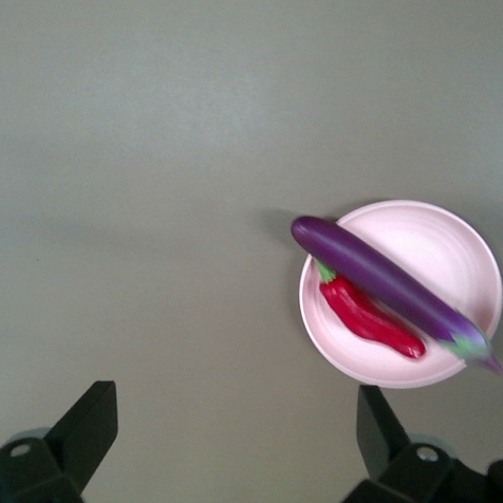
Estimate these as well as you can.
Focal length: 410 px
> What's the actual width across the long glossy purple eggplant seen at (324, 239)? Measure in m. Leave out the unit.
0.036
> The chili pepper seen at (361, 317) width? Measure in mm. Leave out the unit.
35
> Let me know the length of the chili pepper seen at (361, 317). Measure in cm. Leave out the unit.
12.6
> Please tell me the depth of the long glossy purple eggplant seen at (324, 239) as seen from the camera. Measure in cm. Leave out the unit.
37.2
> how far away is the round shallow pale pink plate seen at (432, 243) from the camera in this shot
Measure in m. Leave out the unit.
0.419
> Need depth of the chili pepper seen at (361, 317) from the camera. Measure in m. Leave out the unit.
0.408
